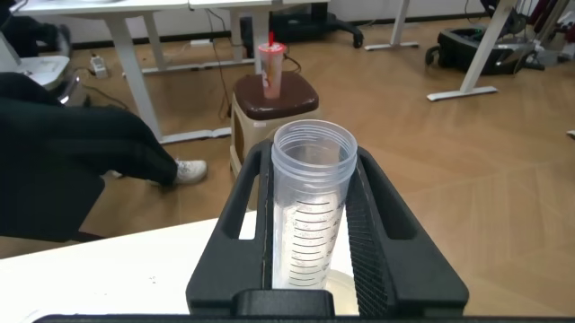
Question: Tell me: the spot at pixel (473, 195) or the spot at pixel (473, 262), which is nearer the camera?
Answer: The spot at pixel (473, 262) is closer.

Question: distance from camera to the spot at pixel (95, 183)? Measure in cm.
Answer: About 83 cm.

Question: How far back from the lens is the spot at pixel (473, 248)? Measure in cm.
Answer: That's 113 cm.

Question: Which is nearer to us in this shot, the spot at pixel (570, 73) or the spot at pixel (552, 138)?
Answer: Closer: the spot at pixel (552, 138)

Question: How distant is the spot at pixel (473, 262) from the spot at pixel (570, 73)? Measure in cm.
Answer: About 226 cm apart.

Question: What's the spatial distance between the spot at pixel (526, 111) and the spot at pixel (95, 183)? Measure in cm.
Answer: Roughly 239 cm.

